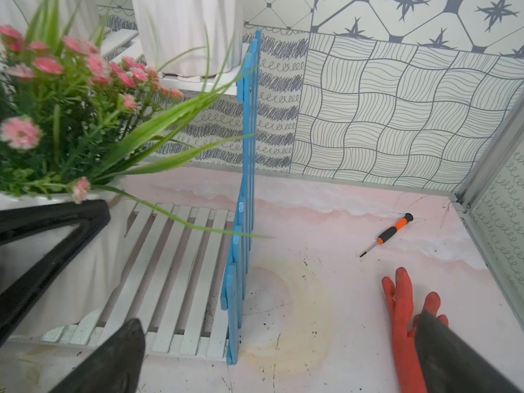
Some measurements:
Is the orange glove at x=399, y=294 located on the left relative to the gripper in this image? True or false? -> False
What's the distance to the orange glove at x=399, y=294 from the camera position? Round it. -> 37 cm.
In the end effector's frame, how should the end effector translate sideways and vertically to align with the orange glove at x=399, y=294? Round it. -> 16 cm to the right; 21 cm down.
